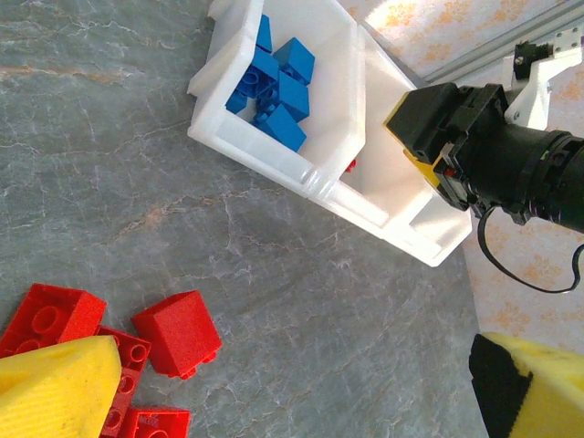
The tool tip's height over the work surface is 15.6 cm.
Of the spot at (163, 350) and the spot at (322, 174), the spot at (322, 174) is higher.
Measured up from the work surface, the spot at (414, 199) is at 6.7 cm.
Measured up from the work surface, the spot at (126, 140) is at 0.0 cm.
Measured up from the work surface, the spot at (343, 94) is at 6.9 cm.
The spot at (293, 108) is 3.3 cm above the work surface.
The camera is 22.8 cm above the work surface.
